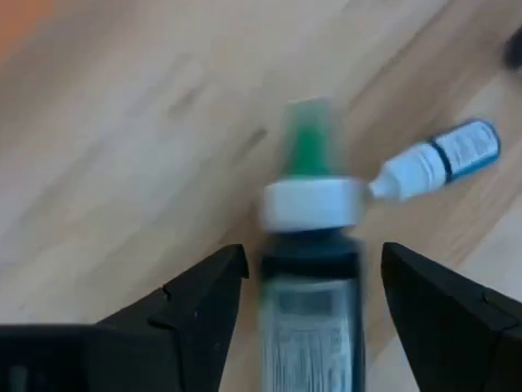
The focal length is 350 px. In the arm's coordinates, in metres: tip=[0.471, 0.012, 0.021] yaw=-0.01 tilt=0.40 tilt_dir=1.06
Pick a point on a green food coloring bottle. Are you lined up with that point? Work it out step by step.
Green food coloring bottle: at (310, 218)
Spot straight below the gripper: (314, 260)
Offset right in the picture ≈ -0.003 m
Offset up in the picture ≈ 0.014 m
Picture right, in the arm's axes = (cos(yaw), sin(yaw)) = (cos(-0.01), sin(-0.01)) = (1.000, -0.010)
Picture up, in the arm's axes = (-sin(yaw), cos(yaw)) = (0.010, 1.000)
Move = offset right × picture right + offset up × picture up = -0.003 × (1.000, -0.010) + 0.014 × (0.010, 1.000) = (-0.003, 0.014) m
Target = tip + move = (0.471, 0.012) + (-0.003, 0.014) = (0.468, 0.026) m
Distance to move = √((-0.003)² + 0.014²) = 0.014 m
Lined up (within 0.02 m)? 0.014 < 0.02, so yes
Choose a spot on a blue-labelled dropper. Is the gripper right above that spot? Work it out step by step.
Blue-labelled dropper: at (443, 158)
Spot straight below the gripper: (314, 260)
Offset right in the picture ≈ 0.048 m
Offset up in the picture ≈ 0.033 m
Picture right, in the arm's axes = (cos(yaw), sin(yaw)) = (cos(-0.01), sin(-0.01)) = (1.000, -0.010)
Picture up, in the arm's axes = (-sin(yaw), cos(yaw)) = (0.010, 1.000)
Move = offset right × picture right + offset up × picture up = 0.048 × (1.000, -0.010) + 0.033 × (0.010, 1.000) = (0.048, 0.033) m
Target = tip + move = (0.471, 0.012) + (0.048, 0.033) = (0.519, 0.045) m
Distance to move = √(0.048² + 0.033²) = 0.058 m
Lined up (within 0.02 m)? 0.058 ≥ 0.02, so no
